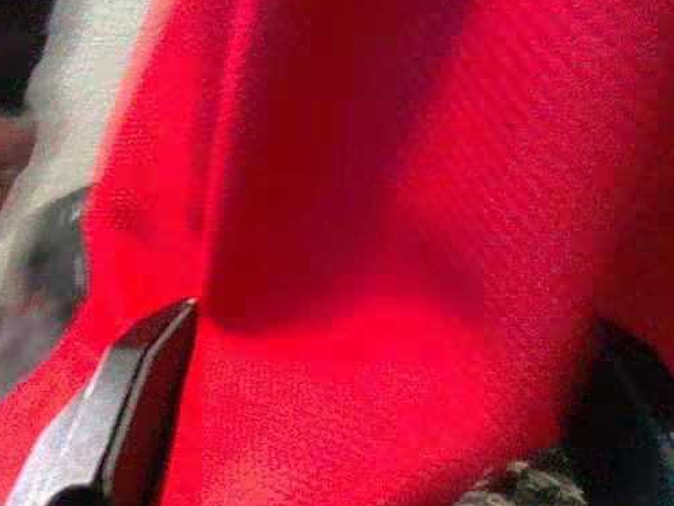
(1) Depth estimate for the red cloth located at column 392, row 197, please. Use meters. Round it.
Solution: 0.08m.
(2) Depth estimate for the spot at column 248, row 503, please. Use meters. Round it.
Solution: 0.08m.
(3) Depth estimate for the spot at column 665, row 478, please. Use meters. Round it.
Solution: 0.07m.
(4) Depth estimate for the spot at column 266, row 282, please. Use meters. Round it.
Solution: 0.09m.
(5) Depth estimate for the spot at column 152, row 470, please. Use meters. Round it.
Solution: 0.08m.
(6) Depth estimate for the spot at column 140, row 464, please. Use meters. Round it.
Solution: 0.07m.
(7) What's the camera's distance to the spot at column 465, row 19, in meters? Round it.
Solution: 0.07m.
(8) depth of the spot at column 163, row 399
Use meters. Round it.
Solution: 0.08m.
